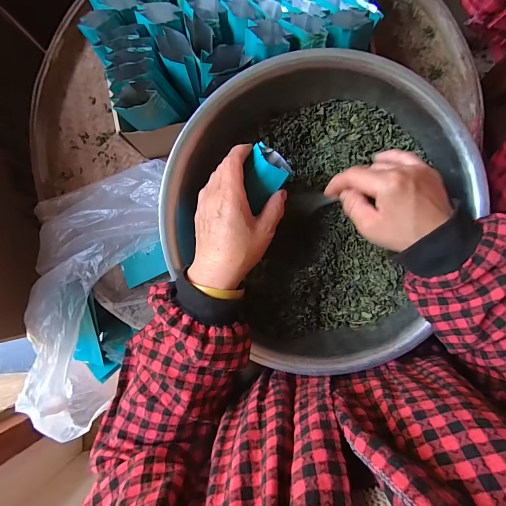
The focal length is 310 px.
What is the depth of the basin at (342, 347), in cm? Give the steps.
Edges: (158, 211), (489, 211)
Physical size ~ 38.0 cm
Size in pixels = 489 - 158 = 331 px
Distance = focal length * physical size / size in pixels = 310 * 38.0 / 331 = 35.6 cm
